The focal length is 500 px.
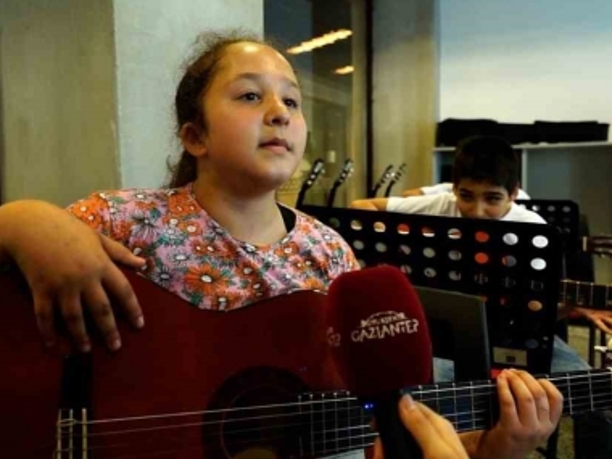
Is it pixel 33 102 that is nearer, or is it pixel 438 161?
pixel 33 102

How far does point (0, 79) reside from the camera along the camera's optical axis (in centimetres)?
150

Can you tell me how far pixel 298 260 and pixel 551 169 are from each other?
3899 mm

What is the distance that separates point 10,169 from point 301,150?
1079mm

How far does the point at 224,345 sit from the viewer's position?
0.81m

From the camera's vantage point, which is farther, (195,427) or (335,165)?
(335,165)

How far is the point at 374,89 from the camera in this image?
4712mm

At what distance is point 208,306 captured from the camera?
0.85m

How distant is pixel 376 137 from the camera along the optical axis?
4.69 m

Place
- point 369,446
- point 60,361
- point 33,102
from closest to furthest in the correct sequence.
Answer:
point 60,361, point 369,446, point 33,102

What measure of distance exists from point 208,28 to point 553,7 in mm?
3596

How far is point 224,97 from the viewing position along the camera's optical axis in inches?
36.3

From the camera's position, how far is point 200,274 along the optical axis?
2.94 feet

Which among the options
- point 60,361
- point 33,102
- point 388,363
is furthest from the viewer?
point 33,102

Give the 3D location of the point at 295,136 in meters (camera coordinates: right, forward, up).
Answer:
(-0.02, 0.93, 0.17)

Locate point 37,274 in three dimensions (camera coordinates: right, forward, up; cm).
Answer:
(-38, 68, -6)

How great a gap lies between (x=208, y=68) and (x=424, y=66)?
385 cm

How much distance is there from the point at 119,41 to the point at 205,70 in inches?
20.8

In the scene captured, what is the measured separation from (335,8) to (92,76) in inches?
130

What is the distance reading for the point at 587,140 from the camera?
3812mm

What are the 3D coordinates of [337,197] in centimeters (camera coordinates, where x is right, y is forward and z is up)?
(25, 422, 27)

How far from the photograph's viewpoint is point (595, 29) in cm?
409

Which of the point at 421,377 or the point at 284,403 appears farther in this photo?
the point at 284,403
